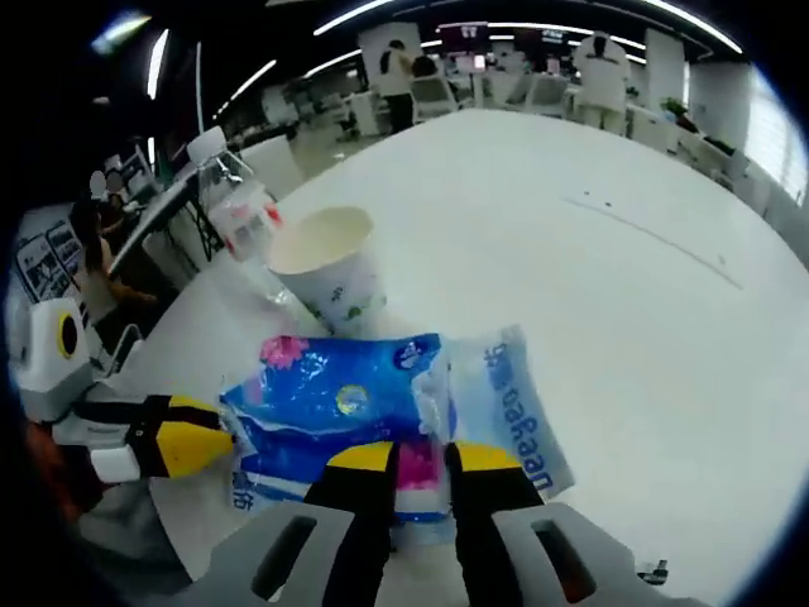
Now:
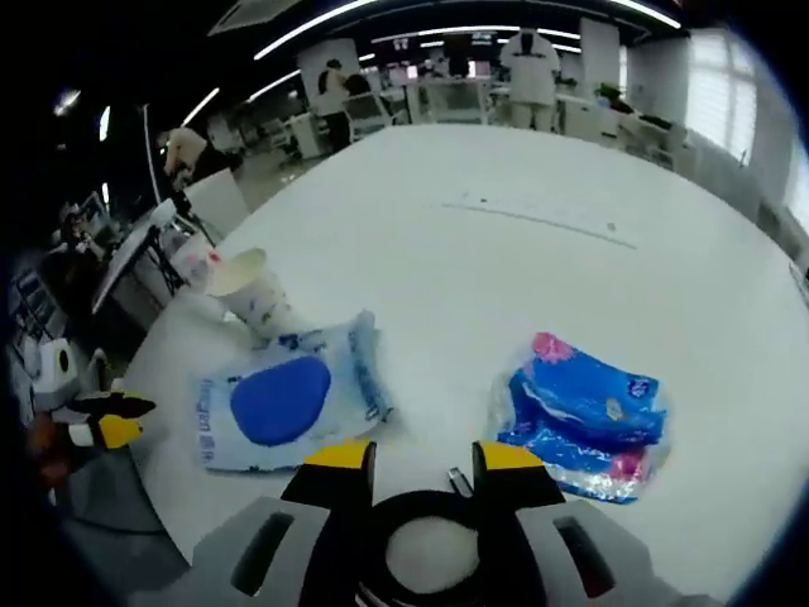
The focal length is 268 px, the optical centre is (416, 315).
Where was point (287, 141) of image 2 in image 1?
[346, 116]
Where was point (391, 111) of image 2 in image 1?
[457, 98]
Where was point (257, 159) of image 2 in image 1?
[311, 133]
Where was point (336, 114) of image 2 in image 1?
[399, 95]
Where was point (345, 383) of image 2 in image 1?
[484, 432]
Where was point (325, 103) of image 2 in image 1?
[387, 83]
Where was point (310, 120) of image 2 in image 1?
[370, 99]
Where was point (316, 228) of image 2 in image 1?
[407, 200]
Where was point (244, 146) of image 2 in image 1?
[299, 119]
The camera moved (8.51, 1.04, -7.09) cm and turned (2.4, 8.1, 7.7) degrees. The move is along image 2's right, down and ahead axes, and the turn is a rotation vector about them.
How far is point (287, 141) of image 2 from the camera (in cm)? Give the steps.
Same point in image 1: (346, 116)
Lens distortion: too large to triangulate
Depth by eye ~ 309.0 cm
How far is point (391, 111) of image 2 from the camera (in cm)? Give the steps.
Same point in image 1: (457, 98)
Lens distortion: too large to triangulate
Depth by eye ~ 205.2 cm
